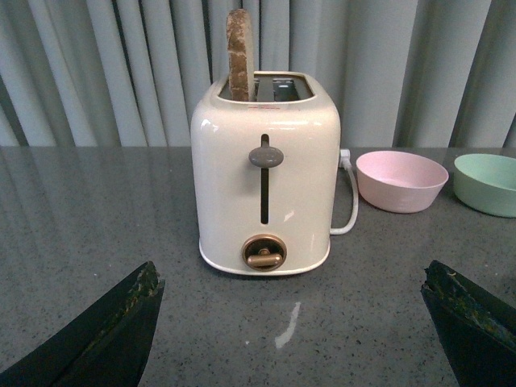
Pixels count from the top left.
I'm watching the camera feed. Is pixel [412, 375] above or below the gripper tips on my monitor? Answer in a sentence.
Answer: In the camera image, pixel [412, 375] is below the gripper tips.
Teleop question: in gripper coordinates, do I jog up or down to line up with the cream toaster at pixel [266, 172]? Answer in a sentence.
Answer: To aim directly at the cream toaster at pixel [266, 172], the end effector must shift, in its own frame, down.
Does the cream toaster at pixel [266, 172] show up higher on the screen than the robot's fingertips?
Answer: Yes.
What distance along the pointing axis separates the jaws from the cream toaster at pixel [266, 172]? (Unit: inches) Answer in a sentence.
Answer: In the pointing direction, the distance still to close between the jaws and the cream toaster at pixel [266, 172] is 5.3 inches.
